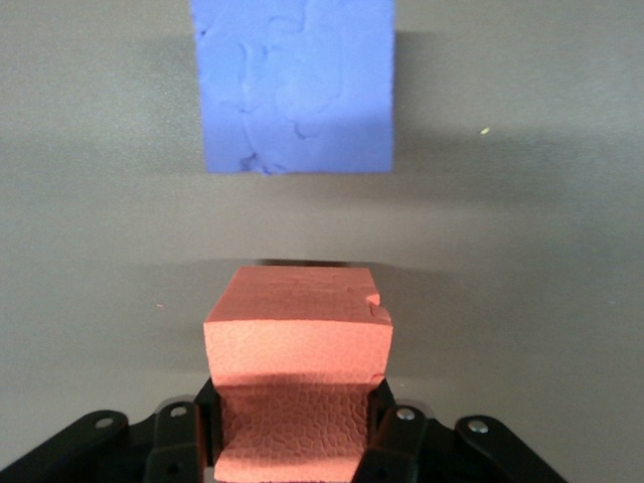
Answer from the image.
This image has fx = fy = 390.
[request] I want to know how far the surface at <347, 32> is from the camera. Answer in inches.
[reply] Roughly 4.6in from the viewpoint.
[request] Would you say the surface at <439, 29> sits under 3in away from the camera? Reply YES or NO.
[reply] NO.
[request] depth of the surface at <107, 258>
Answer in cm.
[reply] About 20.3cm.
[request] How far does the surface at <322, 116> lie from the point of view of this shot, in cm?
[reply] It's roughly 12.4cm from the lens.
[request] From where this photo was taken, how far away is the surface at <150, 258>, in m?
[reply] Roughly 0.202m from the viewpoint.
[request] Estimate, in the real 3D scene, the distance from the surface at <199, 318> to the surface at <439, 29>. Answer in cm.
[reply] ~18.2cm
